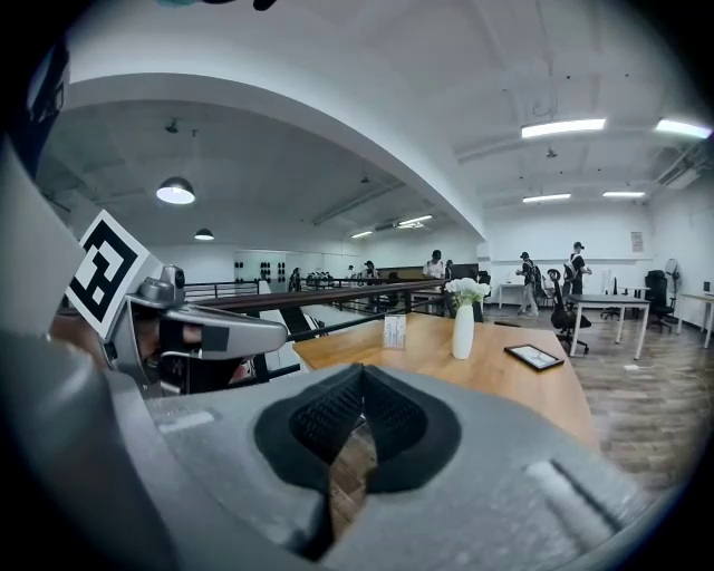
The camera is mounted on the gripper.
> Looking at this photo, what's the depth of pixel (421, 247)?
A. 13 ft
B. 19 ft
B
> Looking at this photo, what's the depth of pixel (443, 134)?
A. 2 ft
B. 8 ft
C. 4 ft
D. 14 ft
B
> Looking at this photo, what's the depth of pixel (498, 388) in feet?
1 ft
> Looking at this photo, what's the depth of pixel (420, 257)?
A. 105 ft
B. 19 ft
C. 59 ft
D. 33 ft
B
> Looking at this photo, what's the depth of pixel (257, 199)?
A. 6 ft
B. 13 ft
B
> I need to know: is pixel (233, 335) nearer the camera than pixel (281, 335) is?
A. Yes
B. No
A
